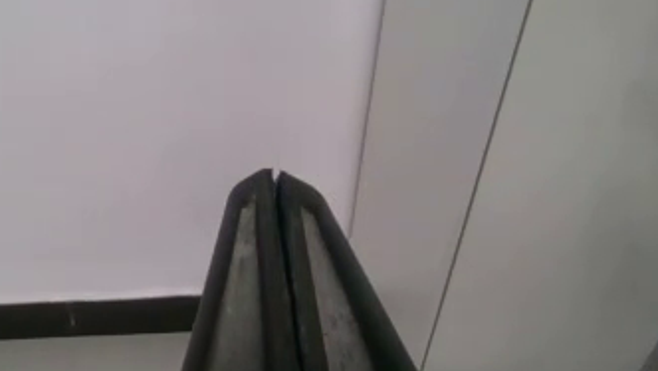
<question>Guess how far pixel (0, 203) is from the lens.
A. 135.0 inches
B. 62.8 inches
C. 29.2 inches</question>
<answer>C</answer>
<question>So how far is pixel (536, 354) from pixel (62, 217)?
A. 47.5 inches
B. 99.8 inches
C. 22.6 inches
D. 209.8 inches</question>
<answer>C</answer>
<question>Which is closer to the camera if you compare pixel (617, 153) and pixel (62, 217)?
A. pixel (617, 153)
B. pixel (62, 217)</question>
<answer>A</answer>
<question>Tell me the distance between pixel (387, 70) and pixel (0, 203).
A. 38.6 inches
B. 78.0 inches
C. 157.4 inches
D. 19.1 inches</question>
<answer>D</answer>
<question>From the camera's point of view, is pixel (540, 151) or pixel (387, 70) farther away?
A. pixel (387, 70)
B. pixel (540, 151)</question>
<answer>A</answer>
<question>Checking: how far is pixel (617, 153) from pixel (502, 360)?
A. 10.2 inches
B. 47.3 inches
C. 22.0 inches</question>
<answer>A</answer>
<question>Guess how far pixel (536, 354) is from the lens.
A. 70.6 inches
B. 28.0 inches
C. 17.6 inches
D. 44.5 inches</question>
<answer>B</answer>
